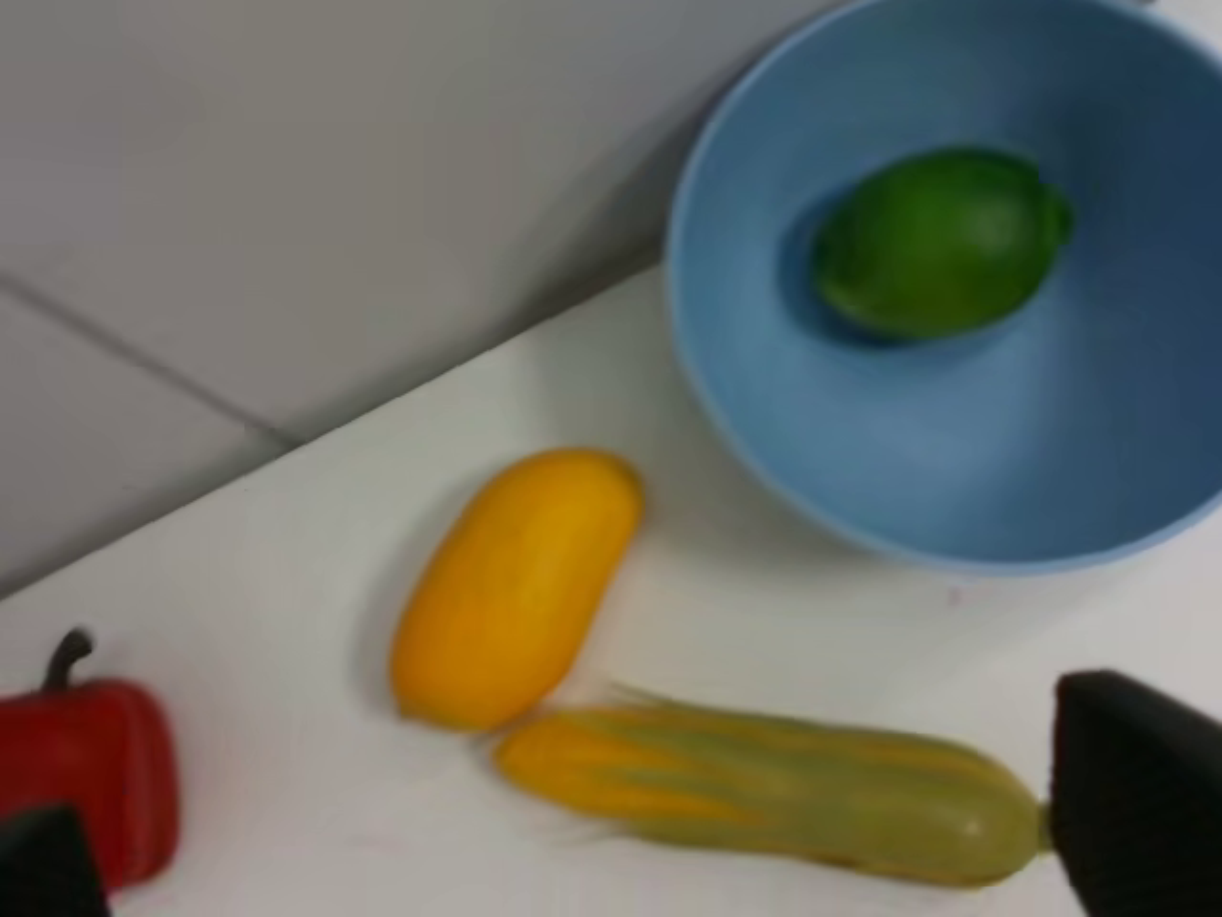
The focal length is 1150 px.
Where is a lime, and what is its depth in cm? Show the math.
Pixel: (948, 237)
Edges: (872, 176), (1009, 312)
Size in the image = √((1009 − 872)² + (312 − 176)²) = 193 px
Real size ≈ 6.8 cm
Depth = focal length × real size / size in the image = 1150 × 6.8 / 193 = 40.5 cm
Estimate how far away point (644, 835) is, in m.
0.404
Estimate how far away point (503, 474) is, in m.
0.428
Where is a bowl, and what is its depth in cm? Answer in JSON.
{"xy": [1045, 440], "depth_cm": 42.2}
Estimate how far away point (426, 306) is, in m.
0.453
